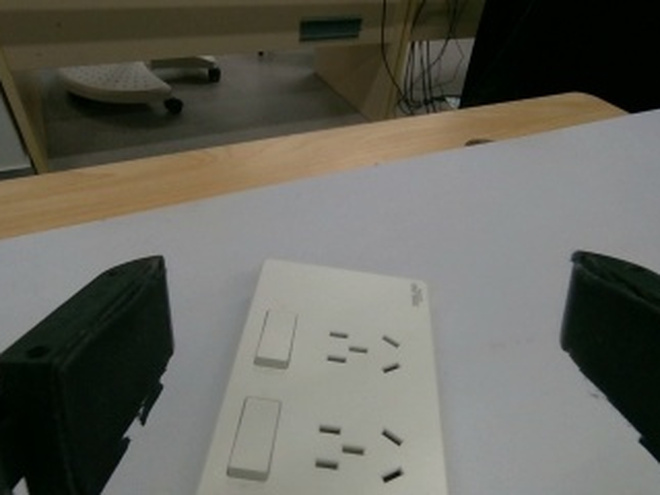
nearer of the surface at (549, 308) and the surface at (91, 444) - the surface at (91, 444)
the surface at (229, 392) distance from viewpoint - 17.3 cm
the surface at (260, 133) to the surface at (549, 308) straight line - 144.8 cm
closest between the surface at (260, 133) and the surface at (19, 161) - the surface at (19, 161)
